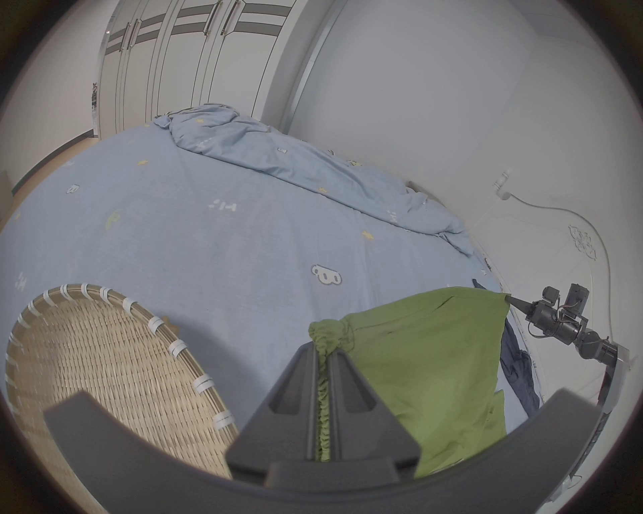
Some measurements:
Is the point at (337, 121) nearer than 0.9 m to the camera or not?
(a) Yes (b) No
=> b
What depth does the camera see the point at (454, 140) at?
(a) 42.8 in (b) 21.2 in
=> a
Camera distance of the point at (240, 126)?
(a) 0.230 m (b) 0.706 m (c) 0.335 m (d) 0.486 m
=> d
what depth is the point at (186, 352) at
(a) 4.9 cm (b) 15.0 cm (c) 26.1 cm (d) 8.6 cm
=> d
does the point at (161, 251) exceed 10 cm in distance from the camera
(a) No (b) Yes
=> b
